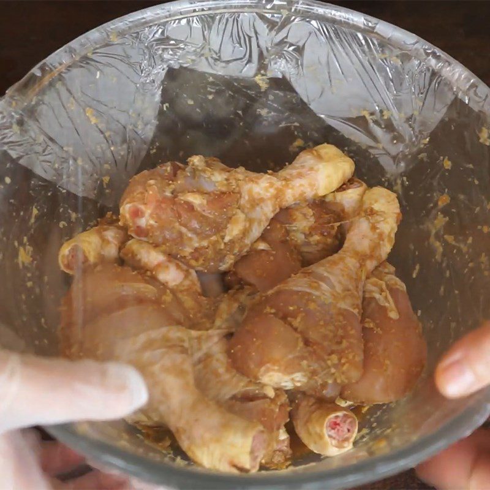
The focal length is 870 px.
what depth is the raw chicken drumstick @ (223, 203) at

approx. 43.9 cm

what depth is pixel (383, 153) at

approx. 48.8 cm

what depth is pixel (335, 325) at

approx. 40.4 cm

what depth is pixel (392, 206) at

approx. 45.4 cm

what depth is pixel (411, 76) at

approx. 46.4 cm

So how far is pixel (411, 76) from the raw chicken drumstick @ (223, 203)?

approx. 12.5 cm

